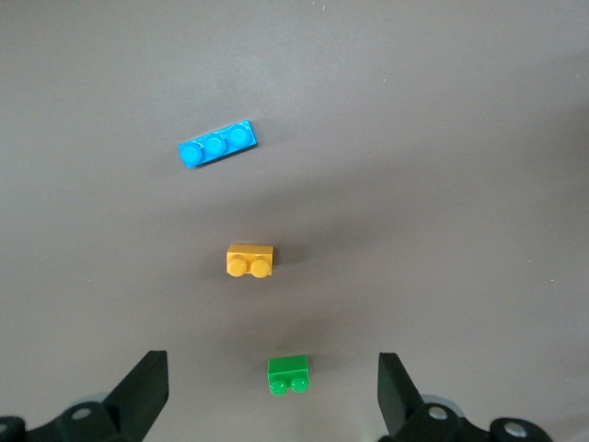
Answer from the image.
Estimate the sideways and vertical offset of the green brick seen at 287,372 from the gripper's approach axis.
0.5 cm left / 19.4 cm down
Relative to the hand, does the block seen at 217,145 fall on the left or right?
left
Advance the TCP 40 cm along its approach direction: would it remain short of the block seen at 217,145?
no
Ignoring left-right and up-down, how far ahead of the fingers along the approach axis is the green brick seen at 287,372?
around 36.1 cm
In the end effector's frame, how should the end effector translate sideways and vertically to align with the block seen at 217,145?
8.7 cm left / 13.5 cm up
